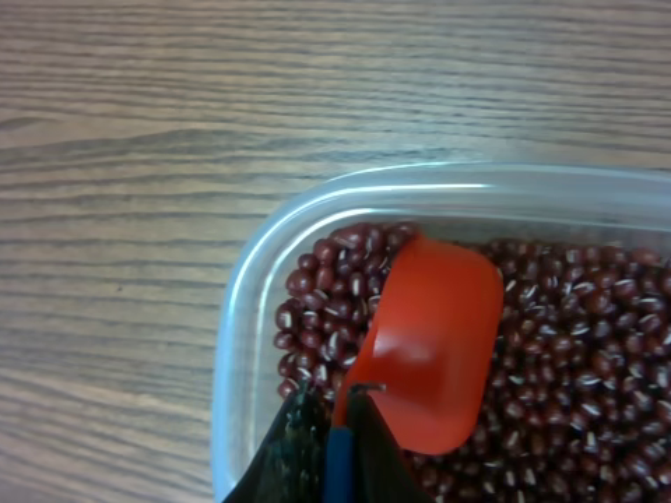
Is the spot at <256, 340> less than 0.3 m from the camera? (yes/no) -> Yes
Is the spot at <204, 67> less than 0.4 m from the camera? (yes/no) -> Yes
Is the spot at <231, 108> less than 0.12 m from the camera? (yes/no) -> No
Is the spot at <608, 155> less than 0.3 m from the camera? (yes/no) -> Yes
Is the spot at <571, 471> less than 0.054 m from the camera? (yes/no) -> No
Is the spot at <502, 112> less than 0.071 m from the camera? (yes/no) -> No
